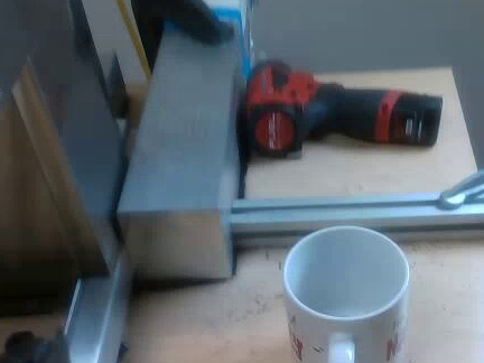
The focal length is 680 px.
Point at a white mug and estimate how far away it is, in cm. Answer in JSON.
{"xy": [347, 275], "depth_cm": 48.2}
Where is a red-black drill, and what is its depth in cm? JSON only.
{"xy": [289, 109], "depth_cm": 63.2}
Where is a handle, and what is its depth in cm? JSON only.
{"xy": [342, 350], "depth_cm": 40.7}
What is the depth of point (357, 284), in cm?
48.4
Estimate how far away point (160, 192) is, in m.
0.518
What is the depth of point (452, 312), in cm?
52.2
